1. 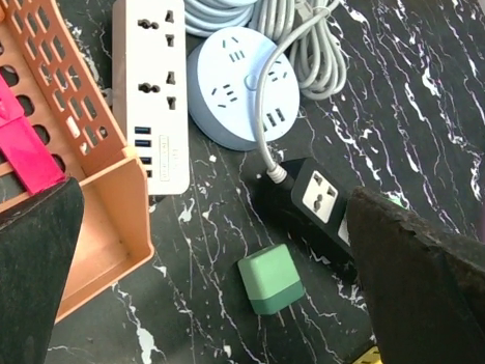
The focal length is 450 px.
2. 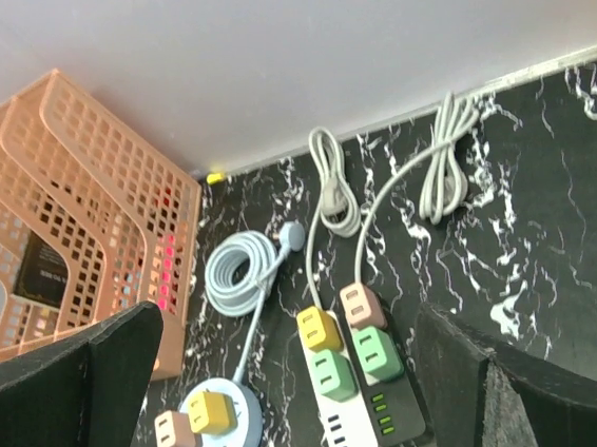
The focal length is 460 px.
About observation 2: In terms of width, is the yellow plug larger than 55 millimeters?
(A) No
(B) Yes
(A) No
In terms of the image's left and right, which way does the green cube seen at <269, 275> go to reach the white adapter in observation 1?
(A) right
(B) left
(B) left
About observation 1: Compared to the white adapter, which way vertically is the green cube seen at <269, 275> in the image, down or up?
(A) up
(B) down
(B) down
